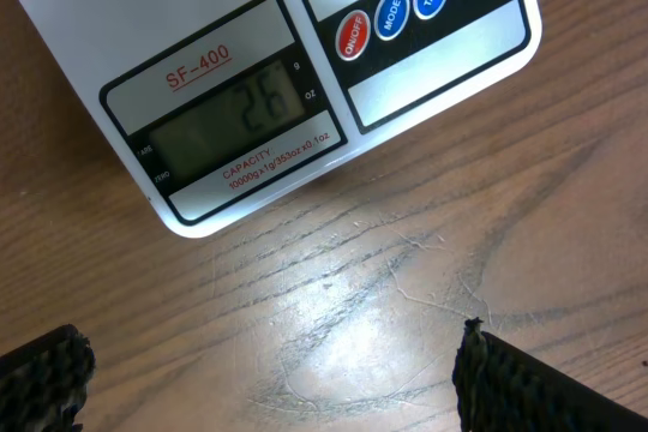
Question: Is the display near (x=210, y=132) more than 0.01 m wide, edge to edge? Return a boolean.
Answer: True

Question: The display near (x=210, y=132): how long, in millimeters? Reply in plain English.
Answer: The overall length of the display near (x=210, y=132) works out to 51 mm.

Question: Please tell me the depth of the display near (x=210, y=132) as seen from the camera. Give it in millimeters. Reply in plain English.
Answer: From the lens, the display near (x=210, y=132) is about 135 mm away.

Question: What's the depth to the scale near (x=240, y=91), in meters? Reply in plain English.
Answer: The scale near (x=240, y=91) lies at roughly 0.132 m from the camera.

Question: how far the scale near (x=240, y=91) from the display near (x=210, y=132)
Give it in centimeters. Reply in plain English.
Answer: The straight-line distance between the scale near (x=240, y=91) and the display near (x=210, y=132) is 1.7 cm.

